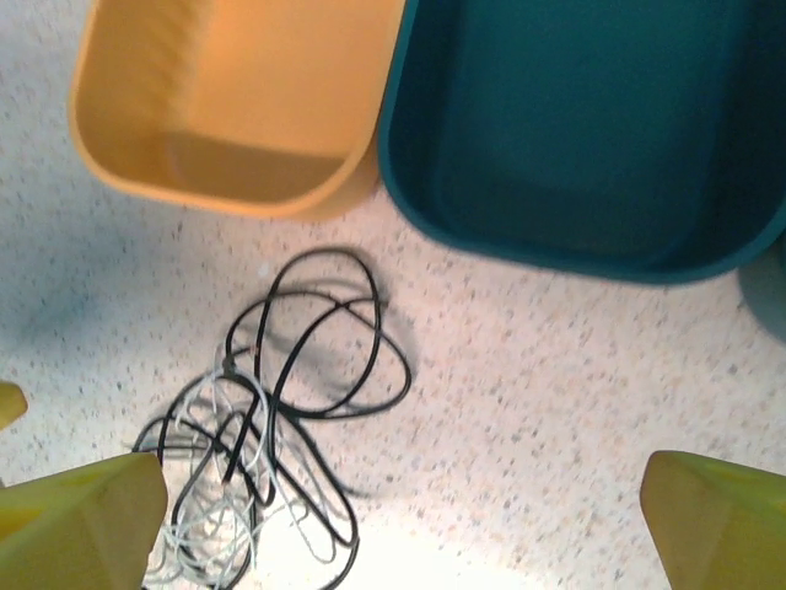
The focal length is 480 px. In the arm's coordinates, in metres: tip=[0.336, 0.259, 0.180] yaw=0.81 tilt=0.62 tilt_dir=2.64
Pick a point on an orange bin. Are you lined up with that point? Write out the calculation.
Orange bin: at (225, 105)
Going straight down, the gripper lands at: (457, 405)
Error right in the picture ≈ -0.137 m
Error up in the picture ≈ 0.182 m
Picture right, in the arm's axes = (cos(yaw), sin(yaw)) = (cos(0.81), sin(0.81)) = (0.689, 0.724)
Picture up, in the arm's axes = (-sin(yaw), cos(yaw)) = (-0.724, 0.689)
Move = error right × picture right + error up × picture up = -0.137 × (0.689, 0.724) + 0.182 × (-0.724, 0.689) = (-0.226, 0.026) m
Goal = tip + move = (0.336, 0.259) + (-0.226, 0.026) = (0.110, 0.285) m
Length of the move = √((-0.226)² + 0.026²) = 0.227 m
Lined up (within 0.02 m)? 0.227 ≥ 0.02, so no
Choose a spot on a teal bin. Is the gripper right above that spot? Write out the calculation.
Teal bin: at (593, 138)
Going straight down, the gripper lands at: (457, 405)
Error right in the picture ≈ 0.075 m
Error up in the picture ≈ 0.139 m
Picture right, in the arm's axes = (cos(yaw), sin(yaw)) = (cos(0.81), sin(0.81)) = (0.689, 0.724)
Picture up, in the arm's axes = (-sin(yaw), cos(yaw)) = (-0.724, 0.689)
Move = error right × picture right + error up × picture up = 0.075 × (0.689, 0.724) + 0.139 × (-0.724, 0.689) = (-0.049, 0.150) m
Goal = tip + move = (0.336, 0.259) + (-0.049, 0.150) = (0.287, 0.409) m
Length of the move = √((-0.049)² + 0.150²) = 0.158 m
Lined up (within 0.02 m)? 0.158 ≥ 0.02, so no
